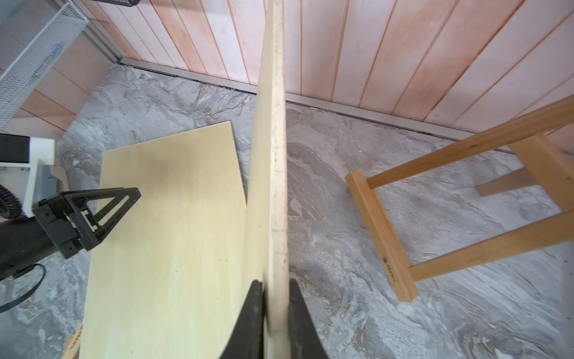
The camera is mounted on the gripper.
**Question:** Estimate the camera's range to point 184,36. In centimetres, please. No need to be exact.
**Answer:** Around 50 cm.

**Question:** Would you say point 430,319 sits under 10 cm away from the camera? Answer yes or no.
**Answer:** No.

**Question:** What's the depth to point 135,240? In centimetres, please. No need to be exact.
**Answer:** Around 39 cm.

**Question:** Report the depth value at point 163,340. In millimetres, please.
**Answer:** Around 326 mm.

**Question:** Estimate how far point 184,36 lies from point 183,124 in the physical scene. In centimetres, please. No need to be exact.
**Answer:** Around 20 cm.

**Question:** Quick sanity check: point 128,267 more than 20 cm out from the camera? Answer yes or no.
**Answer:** Yes.

